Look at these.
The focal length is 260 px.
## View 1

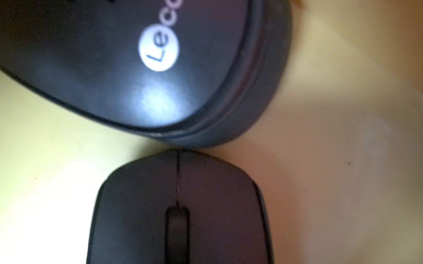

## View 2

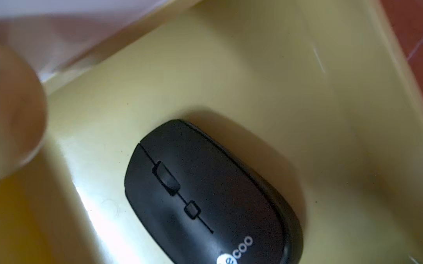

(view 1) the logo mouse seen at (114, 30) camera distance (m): 0.063
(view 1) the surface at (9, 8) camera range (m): 0.065
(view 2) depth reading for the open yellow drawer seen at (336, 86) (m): 0.141
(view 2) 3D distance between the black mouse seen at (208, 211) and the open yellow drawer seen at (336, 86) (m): 0.087
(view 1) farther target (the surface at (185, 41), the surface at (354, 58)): surface at (354, 58)
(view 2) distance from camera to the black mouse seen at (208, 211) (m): 0.123
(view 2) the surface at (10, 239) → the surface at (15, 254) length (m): 0.009
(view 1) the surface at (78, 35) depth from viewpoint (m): 0.064
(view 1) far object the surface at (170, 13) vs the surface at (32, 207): surface at (32, 207)
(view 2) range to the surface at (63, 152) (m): 0.155
